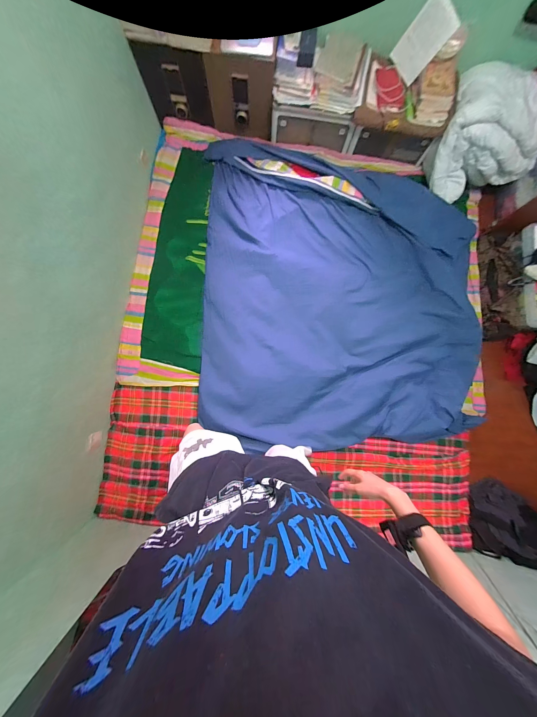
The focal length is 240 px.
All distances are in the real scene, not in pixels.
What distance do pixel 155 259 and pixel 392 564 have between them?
1.709 metres

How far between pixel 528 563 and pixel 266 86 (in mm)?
2876

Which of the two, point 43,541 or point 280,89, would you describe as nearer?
point 43,541

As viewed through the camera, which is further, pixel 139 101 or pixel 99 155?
pixel 139 101

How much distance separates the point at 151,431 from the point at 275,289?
1.103m

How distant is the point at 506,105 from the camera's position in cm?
112.0

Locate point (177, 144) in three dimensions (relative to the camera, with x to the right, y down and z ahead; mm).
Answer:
(-590, -1387, 1528)

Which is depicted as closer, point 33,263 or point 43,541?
point 33,263

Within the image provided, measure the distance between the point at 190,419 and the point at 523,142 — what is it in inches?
89.55

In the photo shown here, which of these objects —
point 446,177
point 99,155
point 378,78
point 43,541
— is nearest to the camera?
point 43,541

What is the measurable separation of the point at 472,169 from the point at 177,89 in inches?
68.72

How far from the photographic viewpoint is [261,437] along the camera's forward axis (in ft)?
4.185

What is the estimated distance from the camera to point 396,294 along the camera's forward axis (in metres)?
1.451

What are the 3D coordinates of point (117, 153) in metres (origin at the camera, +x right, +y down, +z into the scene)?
(-0.790, -1.075, 1.233)

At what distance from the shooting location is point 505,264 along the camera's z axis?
1.440 meters

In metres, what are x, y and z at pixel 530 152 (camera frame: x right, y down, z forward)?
(1.340, -1.053, 1.205)

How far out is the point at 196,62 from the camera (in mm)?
1219

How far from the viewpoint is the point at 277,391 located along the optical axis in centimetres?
133.0

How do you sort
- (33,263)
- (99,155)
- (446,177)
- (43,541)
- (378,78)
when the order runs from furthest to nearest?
(446,177)
(378,78)
(99,155)
(43,541)
(33,263)

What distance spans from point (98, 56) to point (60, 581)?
7.617 feet

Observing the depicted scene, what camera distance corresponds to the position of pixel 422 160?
1.444m

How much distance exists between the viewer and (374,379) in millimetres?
1409

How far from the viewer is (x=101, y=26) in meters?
0.996
